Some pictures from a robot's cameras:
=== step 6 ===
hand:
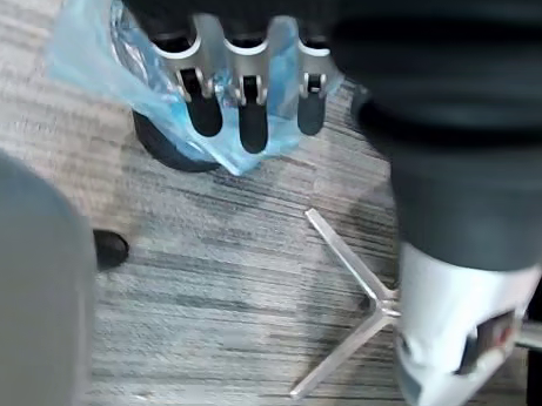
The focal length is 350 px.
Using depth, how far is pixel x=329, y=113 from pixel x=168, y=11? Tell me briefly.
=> Approximately 66.9 cm.
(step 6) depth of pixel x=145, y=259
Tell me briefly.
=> Somewhere near 55.2 cm.
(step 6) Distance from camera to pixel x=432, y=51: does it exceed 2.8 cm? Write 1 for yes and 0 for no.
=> 1
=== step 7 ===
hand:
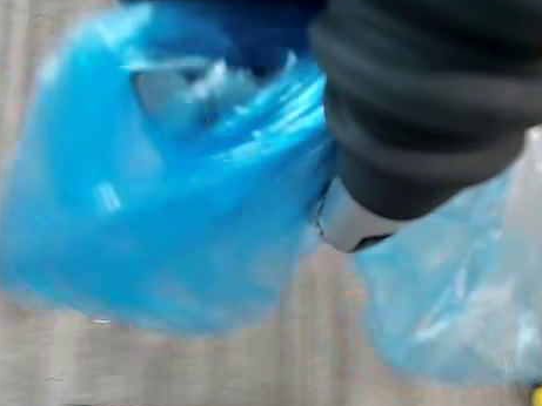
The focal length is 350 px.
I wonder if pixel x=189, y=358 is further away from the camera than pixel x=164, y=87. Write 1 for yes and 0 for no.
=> 1
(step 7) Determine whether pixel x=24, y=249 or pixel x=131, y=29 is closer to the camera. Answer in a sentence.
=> Pixel x=131, y=29 is closest.
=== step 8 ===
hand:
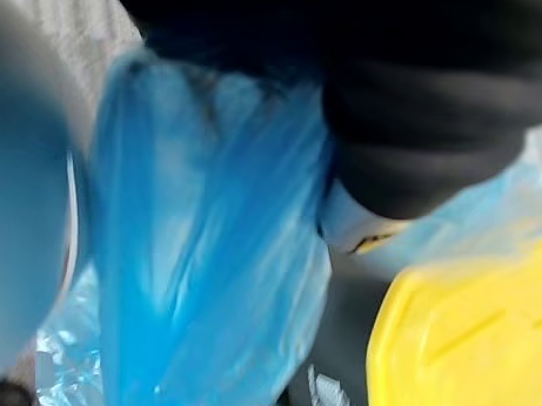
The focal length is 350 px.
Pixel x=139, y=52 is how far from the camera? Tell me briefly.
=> 10.3 cm, roughly.
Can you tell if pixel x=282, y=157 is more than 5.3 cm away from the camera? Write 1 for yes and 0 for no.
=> 1
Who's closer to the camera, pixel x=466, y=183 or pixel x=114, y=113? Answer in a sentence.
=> Pixel x=466, y=183 is closer.
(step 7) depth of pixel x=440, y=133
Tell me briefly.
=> 6.7 cm or so.
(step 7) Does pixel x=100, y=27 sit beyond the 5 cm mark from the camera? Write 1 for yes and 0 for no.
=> 1
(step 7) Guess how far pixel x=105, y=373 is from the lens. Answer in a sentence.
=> It's about 51.5 cm away.
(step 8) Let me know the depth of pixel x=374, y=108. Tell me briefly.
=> Maybe 6.2 cm.
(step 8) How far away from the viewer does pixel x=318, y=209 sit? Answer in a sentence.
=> The camera is 10.9 cm from pixel x=318, y=209.
